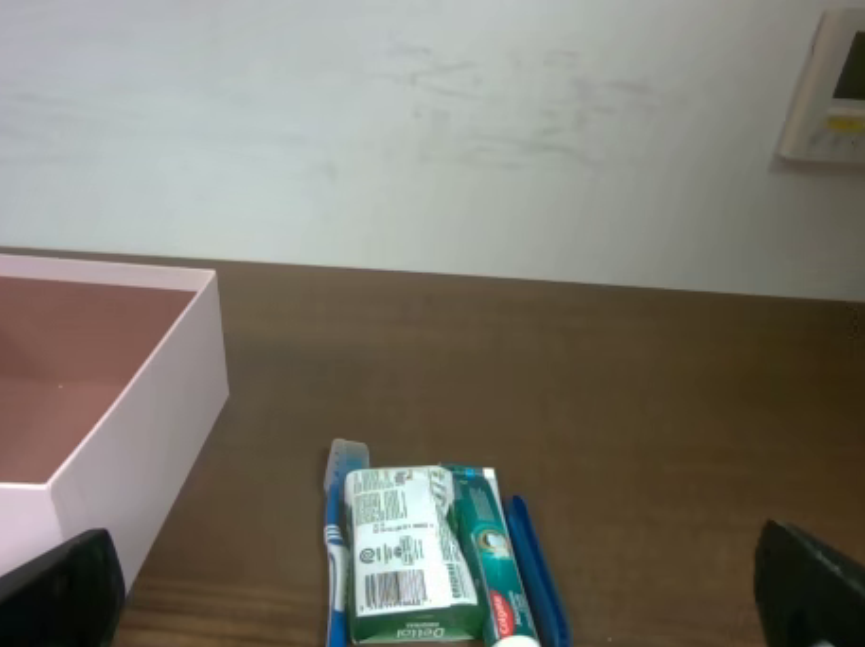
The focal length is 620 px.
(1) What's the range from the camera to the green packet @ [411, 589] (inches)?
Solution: approx. 10.1 inches
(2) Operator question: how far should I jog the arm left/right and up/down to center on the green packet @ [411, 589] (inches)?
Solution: left 0.1 inches, then down 5.1 inches
